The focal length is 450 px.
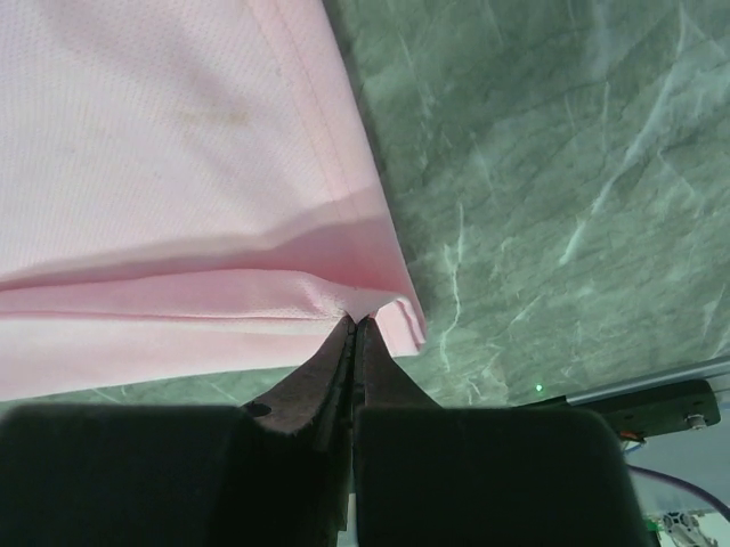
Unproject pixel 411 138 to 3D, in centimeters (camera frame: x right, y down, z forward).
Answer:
(1.1, -4.0, 13.5)

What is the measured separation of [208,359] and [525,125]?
0.162m

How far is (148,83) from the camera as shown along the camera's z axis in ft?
0.368

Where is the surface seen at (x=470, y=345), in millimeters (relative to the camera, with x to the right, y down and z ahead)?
(51, 39, 237)

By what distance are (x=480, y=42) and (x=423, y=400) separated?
0.291ft

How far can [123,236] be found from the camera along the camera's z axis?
0.494ft

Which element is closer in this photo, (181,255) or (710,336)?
(181,255)

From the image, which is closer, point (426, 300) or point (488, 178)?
point (488, 178)

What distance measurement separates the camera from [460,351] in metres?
0.241

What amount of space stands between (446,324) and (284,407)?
15.2 centimetres

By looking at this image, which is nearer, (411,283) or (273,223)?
(273,223)

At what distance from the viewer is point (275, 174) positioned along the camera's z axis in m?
0.134

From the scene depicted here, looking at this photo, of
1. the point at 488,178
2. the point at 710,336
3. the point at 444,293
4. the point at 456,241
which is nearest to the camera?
the point at 488,178

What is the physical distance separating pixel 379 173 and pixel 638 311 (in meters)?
0.150

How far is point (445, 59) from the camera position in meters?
0.116

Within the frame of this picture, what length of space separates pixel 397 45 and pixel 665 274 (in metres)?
0.152

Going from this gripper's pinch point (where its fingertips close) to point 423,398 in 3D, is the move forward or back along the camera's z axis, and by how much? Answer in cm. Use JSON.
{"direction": "back", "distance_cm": 6.7}

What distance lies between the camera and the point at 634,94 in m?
0.124

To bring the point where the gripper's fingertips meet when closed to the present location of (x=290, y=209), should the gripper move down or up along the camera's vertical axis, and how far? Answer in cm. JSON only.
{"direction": "up", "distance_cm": 3.8}

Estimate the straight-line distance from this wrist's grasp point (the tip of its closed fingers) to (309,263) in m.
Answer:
0.030

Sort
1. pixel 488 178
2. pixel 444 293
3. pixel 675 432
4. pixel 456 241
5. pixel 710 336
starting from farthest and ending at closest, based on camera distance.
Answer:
pixel 675 432
pixel 710 336
pixel 444 293
pixel 456 241
pixel 488 178

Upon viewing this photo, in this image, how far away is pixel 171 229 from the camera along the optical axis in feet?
0.491

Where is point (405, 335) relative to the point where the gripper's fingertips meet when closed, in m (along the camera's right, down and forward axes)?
(0.019, 0.010, 0.048)

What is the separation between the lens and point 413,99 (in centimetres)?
12.5

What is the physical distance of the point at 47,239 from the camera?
0.150 meters

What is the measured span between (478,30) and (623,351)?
0.202 metres

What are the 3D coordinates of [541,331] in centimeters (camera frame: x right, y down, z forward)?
(8.4, 3.0, 22.5)
